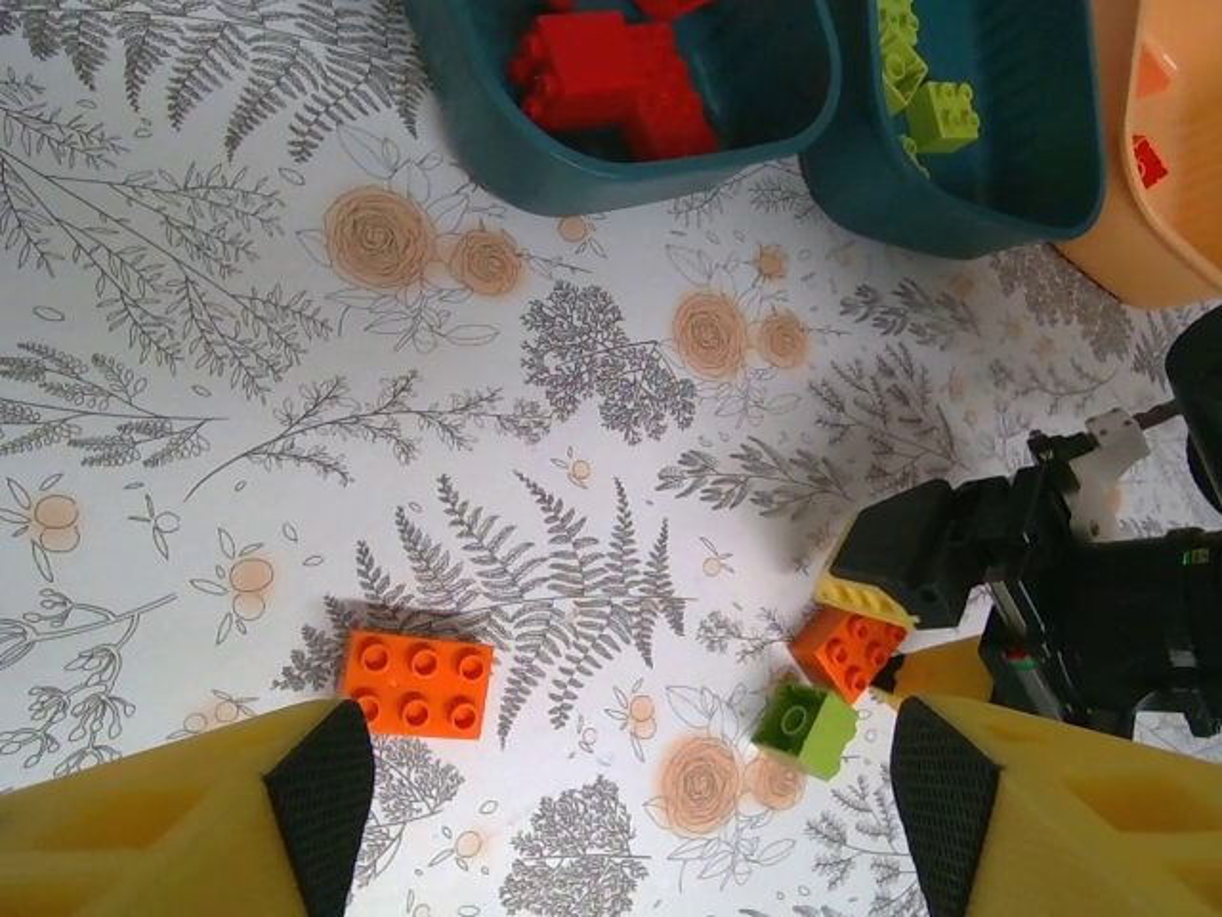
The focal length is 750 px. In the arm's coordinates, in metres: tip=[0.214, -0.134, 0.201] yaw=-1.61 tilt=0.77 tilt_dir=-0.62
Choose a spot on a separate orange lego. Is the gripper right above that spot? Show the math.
Separate orange lego: pixel (417, 686)
Where the gripper would land: (384, 645)
Offset right in the image: about 0.012 m
Offset up in the image: about -0.014 m
Image right, in the arm's axes = (cos(yaw), sin(yaw)) = (cos(-1.61), sin(-1.61)) = (-0.039, -0.999)
Image up, in the arm's axes = (-sin(yaw), cos(yaw)) = (0.999, -0.039)
Move = offset right * image right + offset up * image up = 0.012 * (-0.039, -0.999) + (-0.014) * (0.999, -0.039) = (-0.014, -0.011) m
New position = tip + move = (0.214, -0.134) + (-0.014, -0.011) = (0.200, -0.145) m
Length of the move = sqrt((-0.014)^2 + (-0.011)^2) = 0.018 m
Lined up (within 0.02 m)? 0.018 < 0.02, so yes
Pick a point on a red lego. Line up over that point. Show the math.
Red lego: pixel (575, 67)
Where the gripper would land: (384, 645)
Offset right in the image: about 0.060 m
Offset up in the image: about 0.215 m
Image right, in the arm's axes = (cos(yaw), sin(yaw)) = (cos(-1.61), sin(-1.61)) = (-0.039, -0.999)
Image up, in the arm's axes = (-sin(yaw), cos(yaw)) = (0.999, -0.039)
Move = offset right * image right + offset up * image up = 0.060 * (-0.039, -0.999) + 0.215 * (0.999, -0.039) = (0.212, -0.068) m
New position = tip + move = (0.214, -0.134) + (0.212, -0.068) = (0.426, -0.202) m
Length of the move = sqrt(0.212^2 + (-0.068)^2) = 0.223 m
Lined up to begin with (within 0.02 m)? 0.223 >= 0.02, so no
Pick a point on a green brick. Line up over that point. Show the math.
Green brick: pixel (944, 123)
Where the gripper would land: (384, 645)
Offset right in the image: about 0.281 m
Offset up in the image: about 0.262 m
Image right, in the arm's axes = (cos(yaw), sin(yaw)) = (cos(-1.61), sin(-1.61)) = (-0.039, -0.999)
Image up, in the arm's axes = (-sin(yaw), cos(yaw)) = (0.999, -0.039)
Move = offset right * image right + offset up * image up = 0.281 * (-0.039, -0.999) + 0.262 * (0.999, -0.039) = (0.251, -0.291) m
New position = tip + move = (0.214, -0.134) + (0.251, -0.291) = (0.465, -0.425) m
Length of the move = sqrt(0.251^2 + (-0.291)^2) = 0.384 m
Lined up to begin with (within 0.02 m)? 0.384 >= 0.02, so no
